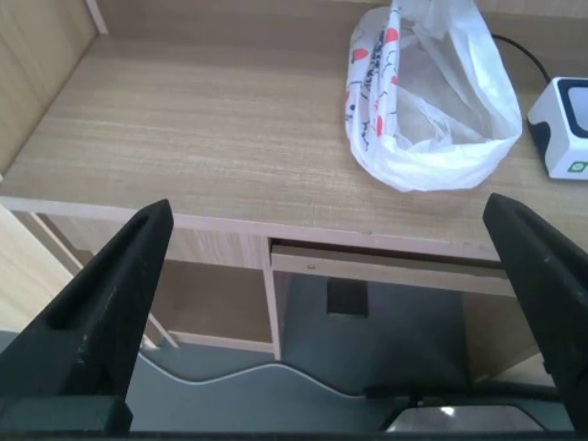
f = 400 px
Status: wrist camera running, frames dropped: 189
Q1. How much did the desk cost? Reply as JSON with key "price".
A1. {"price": "can't tell from the photo"}

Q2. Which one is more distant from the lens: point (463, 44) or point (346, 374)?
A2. point (346, 374)

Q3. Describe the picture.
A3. Between two dark gripper fingers, a wood-look desk holds an open white plastic bag and a small white device, with open space and a cable on the floor below.

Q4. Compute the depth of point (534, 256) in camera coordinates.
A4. 4.1 inches

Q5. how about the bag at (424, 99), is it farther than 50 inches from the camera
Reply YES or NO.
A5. NO

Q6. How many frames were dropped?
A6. 189 frames

